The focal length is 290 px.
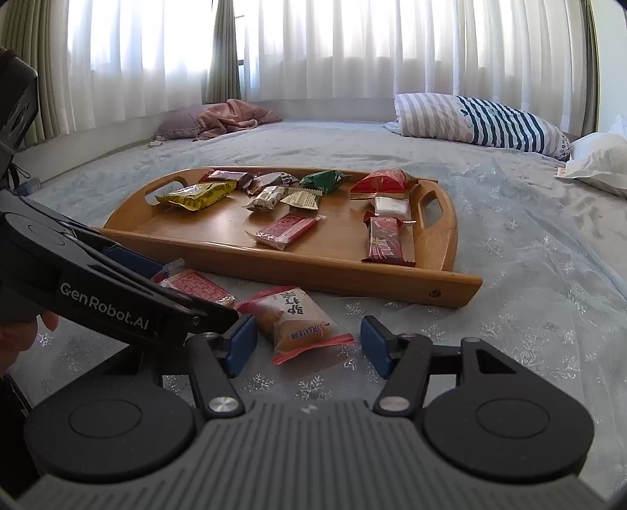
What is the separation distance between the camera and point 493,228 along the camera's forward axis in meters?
0.278

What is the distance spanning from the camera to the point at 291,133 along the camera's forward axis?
1.052 meters

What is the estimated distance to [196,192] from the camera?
13.66 inches

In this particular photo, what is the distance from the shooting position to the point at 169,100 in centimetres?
126.3

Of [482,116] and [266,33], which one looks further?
[266,33]

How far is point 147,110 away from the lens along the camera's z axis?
3.777ft

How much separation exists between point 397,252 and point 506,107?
1.493 metres

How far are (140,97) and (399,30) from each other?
139.8 centimetres

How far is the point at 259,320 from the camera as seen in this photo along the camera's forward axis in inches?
6.23

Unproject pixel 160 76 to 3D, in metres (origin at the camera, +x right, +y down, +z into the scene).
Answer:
(-0.762, -0.877, 1.149)

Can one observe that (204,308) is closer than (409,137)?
Yes

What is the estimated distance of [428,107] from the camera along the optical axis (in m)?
1.062

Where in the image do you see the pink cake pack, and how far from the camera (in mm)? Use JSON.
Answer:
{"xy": [298, 318], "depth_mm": 150}

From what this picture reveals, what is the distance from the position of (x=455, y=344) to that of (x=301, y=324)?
91mm

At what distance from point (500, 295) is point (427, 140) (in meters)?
0.985

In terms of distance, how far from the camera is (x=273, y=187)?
0.347m

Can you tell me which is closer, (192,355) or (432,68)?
(192,355)

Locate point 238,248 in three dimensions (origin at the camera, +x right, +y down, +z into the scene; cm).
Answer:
(-5.3, -0.1, 21.0)
